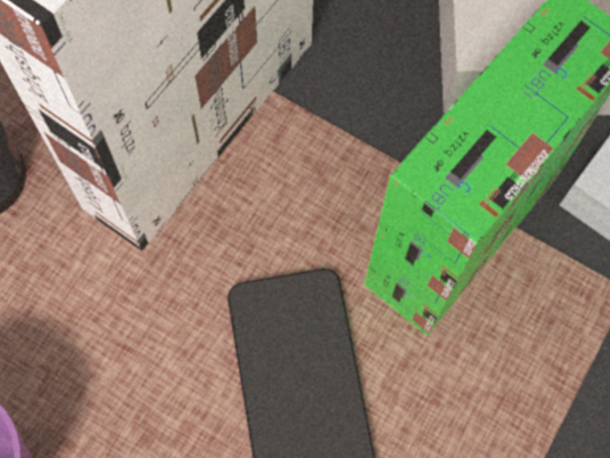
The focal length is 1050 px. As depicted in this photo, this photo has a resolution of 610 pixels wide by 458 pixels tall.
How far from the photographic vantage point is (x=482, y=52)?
2.299ft

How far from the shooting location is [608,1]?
2.345 feet

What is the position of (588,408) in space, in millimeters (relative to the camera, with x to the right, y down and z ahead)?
(188, 119, 693)

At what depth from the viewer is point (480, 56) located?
700 mm

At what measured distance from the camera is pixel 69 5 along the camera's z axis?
0.44 metres

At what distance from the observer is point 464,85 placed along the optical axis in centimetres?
71.8

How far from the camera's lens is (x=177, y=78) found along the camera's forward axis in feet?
1.94

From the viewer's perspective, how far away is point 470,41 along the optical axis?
2.308 feet

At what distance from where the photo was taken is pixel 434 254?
568mm
